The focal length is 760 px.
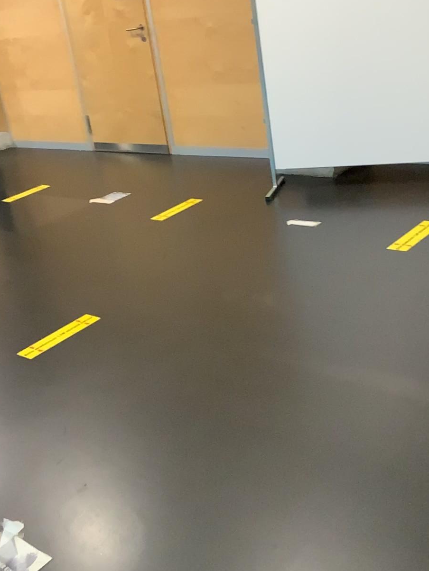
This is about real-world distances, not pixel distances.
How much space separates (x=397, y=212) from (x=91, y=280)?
5.52ft

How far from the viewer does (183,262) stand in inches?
153

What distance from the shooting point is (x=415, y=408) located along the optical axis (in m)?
2.41

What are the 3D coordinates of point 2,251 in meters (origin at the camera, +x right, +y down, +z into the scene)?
(-1.26, -0.20, 4.45)

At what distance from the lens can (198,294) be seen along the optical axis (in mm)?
3482

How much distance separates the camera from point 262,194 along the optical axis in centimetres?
479

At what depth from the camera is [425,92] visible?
4233 mm

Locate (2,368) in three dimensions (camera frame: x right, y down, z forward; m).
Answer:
(-0.87, 0.34, 3.09)

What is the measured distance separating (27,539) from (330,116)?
3171 mm

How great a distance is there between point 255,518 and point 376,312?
1249mm

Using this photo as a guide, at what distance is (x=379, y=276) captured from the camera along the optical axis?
11.1 ft

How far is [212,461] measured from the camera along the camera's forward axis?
232 cm

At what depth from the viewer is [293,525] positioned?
2.01 metres

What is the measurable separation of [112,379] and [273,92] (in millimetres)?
2363

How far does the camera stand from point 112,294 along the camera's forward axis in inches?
143

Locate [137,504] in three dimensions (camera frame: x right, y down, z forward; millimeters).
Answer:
(-220, 622, 2189)

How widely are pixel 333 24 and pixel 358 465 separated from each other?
2.86m
